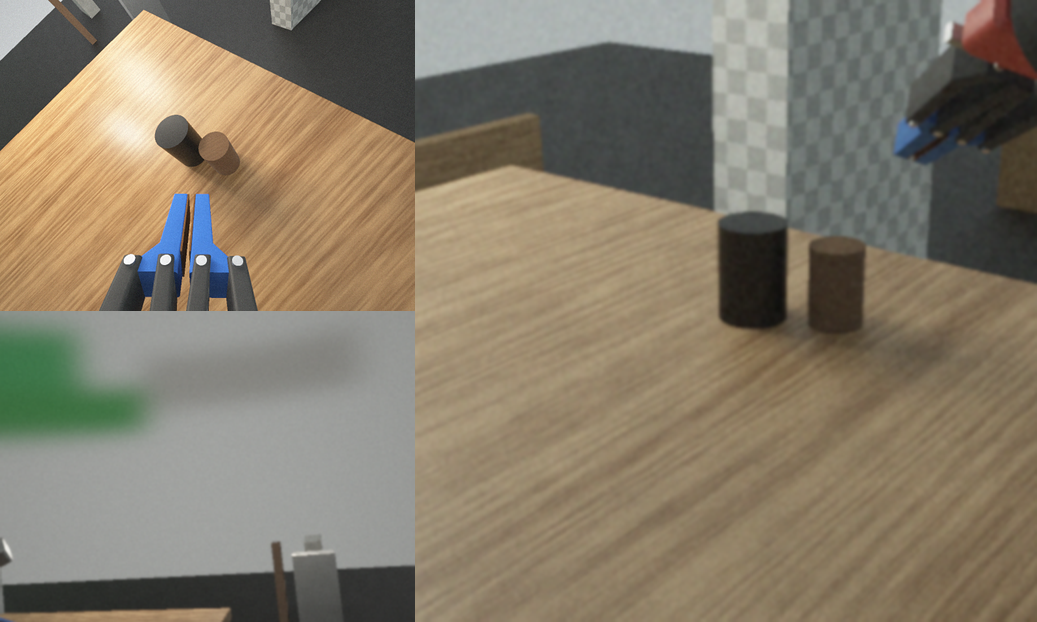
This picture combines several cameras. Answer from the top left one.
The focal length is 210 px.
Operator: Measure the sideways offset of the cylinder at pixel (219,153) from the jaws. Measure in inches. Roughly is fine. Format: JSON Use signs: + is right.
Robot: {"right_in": 1}
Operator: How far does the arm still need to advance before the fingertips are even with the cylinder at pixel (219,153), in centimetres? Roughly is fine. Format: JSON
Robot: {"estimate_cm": 11}
